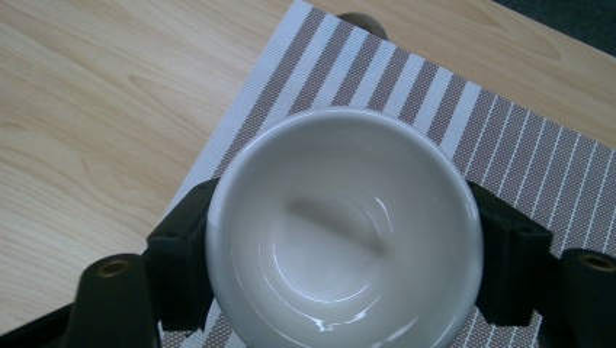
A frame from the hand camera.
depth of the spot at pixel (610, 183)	22 centimeters
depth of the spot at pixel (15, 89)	21 centimeters
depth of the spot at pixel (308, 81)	22 centimeters
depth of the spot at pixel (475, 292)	7 centimeters
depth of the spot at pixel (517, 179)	21 centimeters
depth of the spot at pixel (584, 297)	5 centimeters
